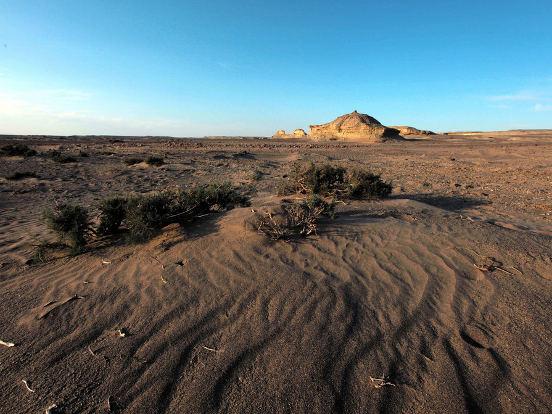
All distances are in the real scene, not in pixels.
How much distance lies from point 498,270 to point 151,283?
361 cm

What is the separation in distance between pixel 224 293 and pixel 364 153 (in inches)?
767

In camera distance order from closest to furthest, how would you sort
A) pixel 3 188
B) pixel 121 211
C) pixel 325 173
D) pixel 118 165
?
pixel 121 211 < pixel 325 173 < pixel 3 188 < pixel 118 165

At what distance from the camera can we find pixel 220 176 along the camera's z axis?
11433 mm

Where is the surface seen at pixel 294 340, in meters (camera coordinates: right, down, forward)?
(0.14, 0.98, 2.15)

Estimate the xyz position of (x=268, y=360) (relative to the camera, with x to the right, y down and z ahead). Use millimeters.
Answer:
(-46, 1043, 2003)

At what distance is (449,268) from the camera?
10.1 feet

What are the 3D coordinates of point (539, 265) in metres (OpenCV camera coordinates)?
(3.00, 0.66, 3.19)

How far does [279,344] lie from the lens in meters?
2.12

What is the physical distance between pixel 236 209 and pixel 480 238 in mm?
3385

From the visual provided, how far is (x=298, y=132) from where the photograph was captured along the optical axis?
45933 millimetres

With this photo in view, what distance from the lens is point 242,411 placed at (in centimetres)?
169

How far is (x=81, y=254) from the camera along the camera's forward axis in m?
3.56

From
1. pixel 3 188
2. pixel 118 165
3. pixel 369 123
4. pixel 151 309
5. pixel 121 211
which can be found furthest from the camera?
pixel 369 123

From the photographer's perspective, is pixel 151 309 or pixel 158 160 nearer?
pixel 151 309

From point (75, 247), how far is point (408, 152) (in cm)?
2128

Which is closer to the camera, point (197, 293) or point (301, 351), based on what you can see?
point (301, 351)

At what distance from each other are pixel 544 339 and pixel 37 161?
1792 centimetres

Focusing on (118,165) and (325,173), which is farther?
(118,165)

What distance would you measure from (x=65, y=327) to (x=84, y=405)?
86 cm

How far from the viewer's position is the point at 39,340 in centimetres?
226

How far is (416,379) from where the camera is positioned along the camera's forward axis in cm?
186

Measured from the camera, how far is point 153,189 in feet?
30.1
